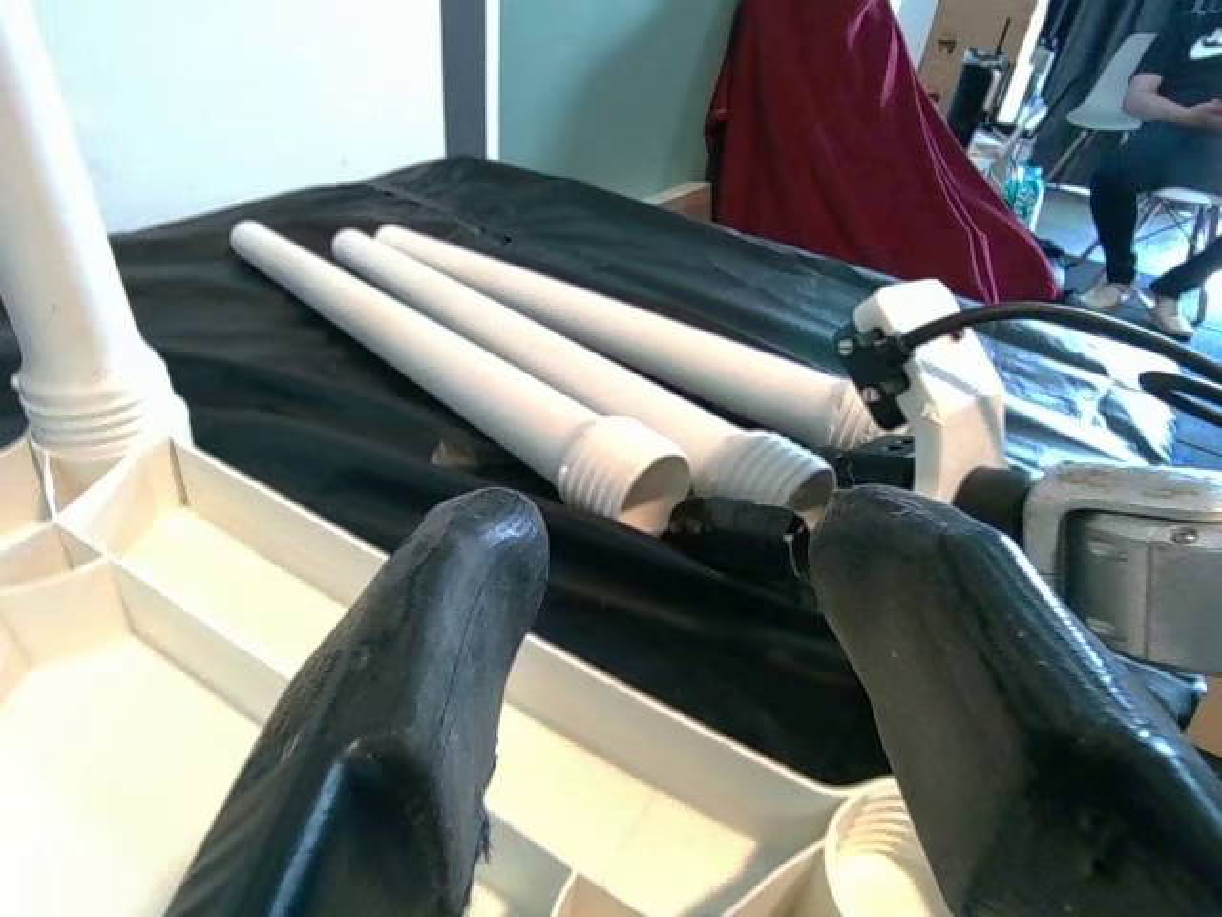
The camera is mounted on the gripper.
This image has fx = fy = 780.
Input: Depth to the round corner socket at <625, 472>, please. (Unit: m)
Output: 0.333 m
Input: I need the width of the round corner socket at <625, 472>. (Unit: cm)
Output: 5.8 cm
